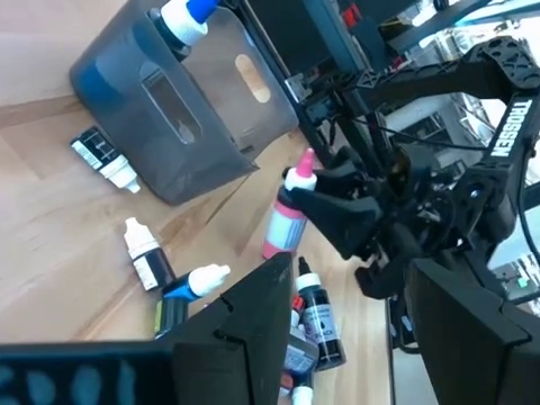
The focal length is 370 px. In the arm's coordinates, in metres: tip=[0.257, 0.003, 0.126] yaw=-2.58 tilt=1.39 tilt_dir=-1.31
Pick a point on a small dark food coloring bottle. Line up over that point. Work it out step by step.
Small dark food coloring bottle: pixel (317, 318)
Where the gripper would land: (95, 371)
Offset right in the image: about 0.143 m
Offset up in the image: about 0.097 m
Image right, in the arm's axes = (cos(yaw), sin(yaw)) = (cos(-2.58), sin(-2.58)) = (-0.846, -0.533)
Image up, in the arm's axes = (-sin(yaw), cos(yaw)) = (0.533, -0.846)
Move = offset right * image right + offset up * image up = 0.143 * (-0.846, -0.533) + 0.097 * (0.533, -0.846) = (-0.069, -0.158) m
Target = tip + move = (0.257, 0.003) + (-0.069, -0.158) = (0.188, -0.155) m
Distance to move = sqrt((-0.069)^2 + (-0.158)^2) = 0.172 m
Lined up before the move (within 0.02 m)? 0.172 >= 0.02, so no
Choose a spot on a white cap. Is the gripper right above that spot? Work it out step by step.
White cap: pixel (207, 277)
Where the gripper would land: (95, 371)
Offset right in the image: about 0.021 m
Offset up in the image: about 0.052 m
Image right, in the arm's axes = (cos(yaw), sin(yaw)) = (cos(-2.58), sin(-2.58)) = (-0.846, -0.533)
Image up, in the arm's axes = (-sin(yaw), cos(yaw)) = (0.533, -0.846)
Move = offset right * image right + offset up * image up = 0.021 * (-0.846, -0.533) + 0.052 * (0.533, -0.846) = (0.010, -0.055) m
Target = tip + move = (0.257, 0.003) + (0.010, -0.055) = (0.267, -0.052) m
Distance to move = sqrt(0.010^2 + (-0.055)^2) = 0.056 m
Lined up (within 0.02 m)? 0.056 >= 0.02, so no
